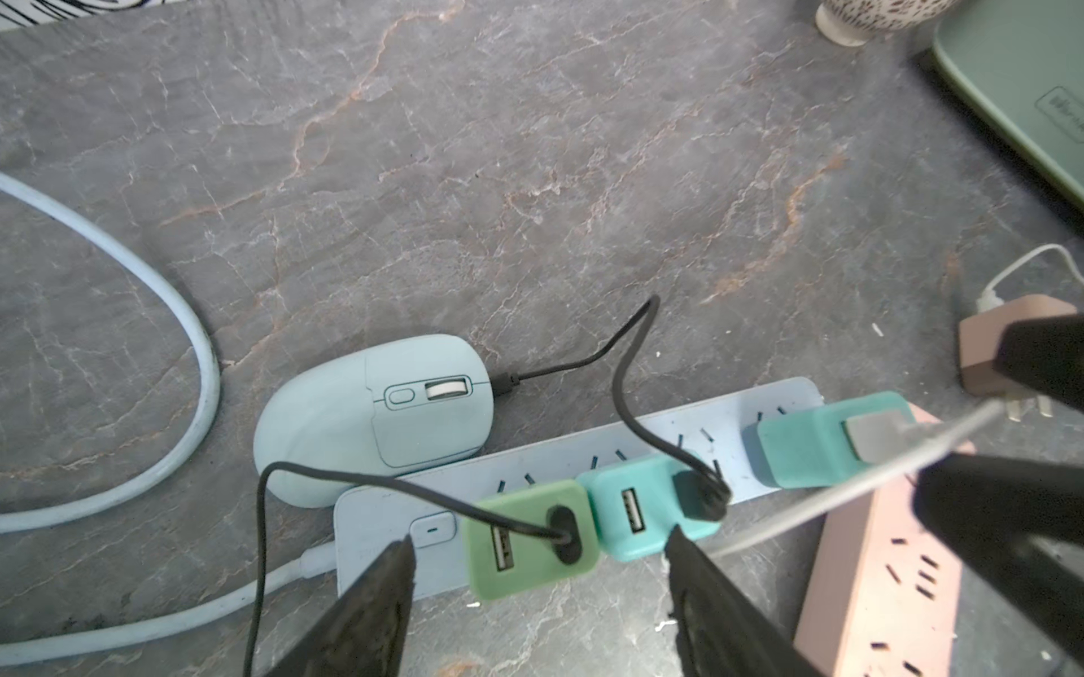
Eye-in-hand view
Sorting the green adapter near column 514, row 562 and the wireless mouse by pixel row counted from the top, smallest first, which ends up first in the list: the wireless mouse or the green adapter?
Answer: the wireless mouse
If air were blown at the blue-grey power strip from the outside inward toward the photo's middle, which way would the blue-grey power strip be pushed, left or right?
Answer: right
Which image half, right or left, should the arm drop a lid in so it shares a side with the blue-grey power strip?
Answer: left
